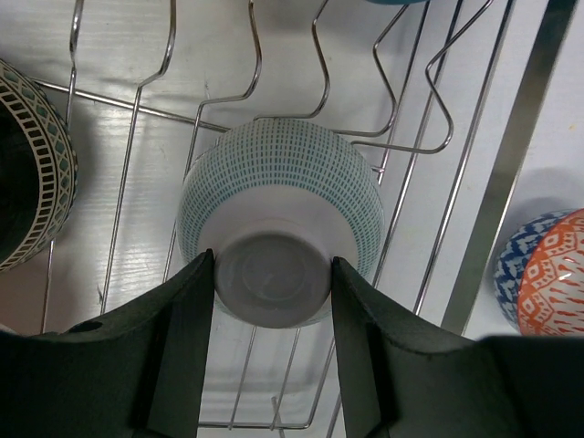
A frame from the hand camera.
Relative to the camera, the spot at pixel (183, 120) sits at a depth of 8.3 in.
Between the spot at pixel (124, 219) and the pale teal bowl near (279, 196), the one more in the foreground is the pale teal bowl near (279, 196).
Depth-wise, of the spot at pixel (231, 380) and the spot at pixel (319, 270), the nearer is the spot at pixel (319, 270).
The estimated depth of the spot at pixel (198, 224) from the camera is 6.1 in.
Weighing the spot at pixel (180, 326) against the spot at pixel (557, 129) for camera distance, the nearer is the spot at pixel (180, 326).
As the crow flies, the pale teal bowl near (279, 196) to the spot at pixel (557, 129) is 10.9 in.
The actual distance between the spot at pixel (124, 219) and the spot at pixel (183, 120) is close to 2.8 in.
